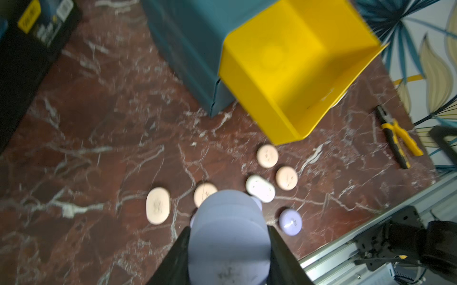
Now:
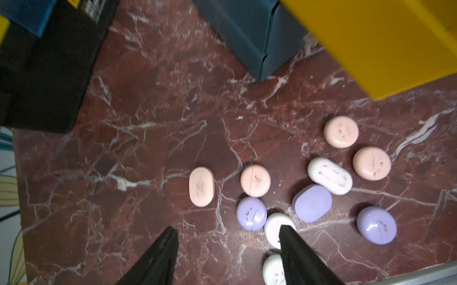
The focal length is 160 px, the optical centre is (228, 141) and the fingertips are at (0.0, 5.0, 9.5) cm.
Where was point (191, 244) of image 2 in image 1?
[146, 262]
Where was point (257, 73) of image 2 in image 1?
[208, 111]
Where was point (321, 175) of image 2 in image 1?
[254, 188]
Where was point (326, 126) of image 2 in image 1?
[258, 152]
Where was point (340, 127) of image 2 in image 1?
[266, 152]
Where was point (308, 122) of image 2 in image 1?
[246, 148]
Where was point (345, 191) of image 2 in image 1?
[271, 199]
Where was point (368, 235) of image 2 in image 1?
[286, 229]
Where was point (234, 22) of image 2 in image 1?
[189, 73]
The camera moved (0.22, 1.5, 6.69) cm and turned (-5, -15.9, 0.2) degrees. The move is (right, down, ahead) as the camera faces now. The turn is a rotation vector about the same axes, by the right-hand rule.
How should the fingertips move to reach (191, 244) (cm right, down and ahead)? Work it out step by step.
In image 1: (146, 262)
Lens distortion: small, but non-square pixels can throw off triangulation
Depth by eye ~ 27.9 cm
Right of the camera ~ -6.4 cm
Down from the camera ~ 16.9 cm
Offset = (right, down, depth) - fingertips = (-6.4, 16.9, 27.9) - (0.0, 5.0, 9.5) = (-6.4, 11.9, 18.4) cm
If I closed now, would that point be between the fingertips? no
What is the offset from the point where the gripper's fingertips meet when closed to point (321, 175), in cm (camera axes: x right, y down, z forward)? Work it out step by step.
In image 1: (254, 188)
Lens distortion: small
With the camera's turn undone = (254, 188) rotated by (5, 15.9, -0.2) degrees = (302, 176)
Shift in x = 302 - 321 = -19 px
Pixels from centre = 302 - 228 = 74 px
Depth = (focal length * move right - pixels from centre * move ahead) / shift = (160 * 0.22 - 74 * 6.69) / (-19) = (35.2 - 495.06) / (-19) = -459.86 / (-19) = 24.2 cm
Right of the camera ~ 14.2 cm
Down from the camera ~ 4.9 cm
Offset = (right, down, depth) - fingertips = (14.2, 4.9, 24.2) - (0.0, 5.0, 9.5) = (14.2, -0.1, 14.7) cm
If I closed now, would that point be between the fingertips? no
